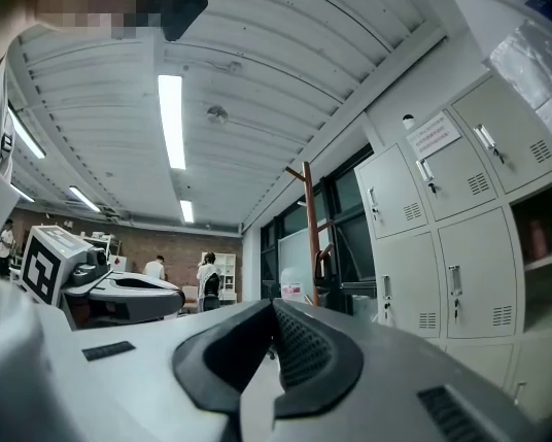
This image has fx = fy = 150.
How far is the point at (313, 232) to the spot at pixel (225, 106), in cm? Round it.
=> Around 169 centimeters
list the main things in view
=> lockers, ceiling lights, wooden coat stand, people, windows, gripper jaws
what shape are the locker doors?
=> rectangular
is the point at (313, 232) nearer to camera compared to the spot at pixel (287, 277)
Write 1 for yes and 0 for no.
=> 1
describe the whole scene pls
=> A wide-angle view of a workshop or lab room with a white ceiling and strip lights. Grey metal lockers line the right side next to a wooden coat stand and dark windows, and a few people are standing at the back. Black gripper jaws are in the foreground, with another grey and black device on the left.
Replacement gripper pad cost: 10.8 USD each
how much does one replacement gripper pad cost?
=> One replacement gripper pad costs 10.8 USD.
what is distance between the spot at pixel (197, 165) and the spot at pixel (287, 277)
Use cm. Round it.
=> Around 214 centimeters
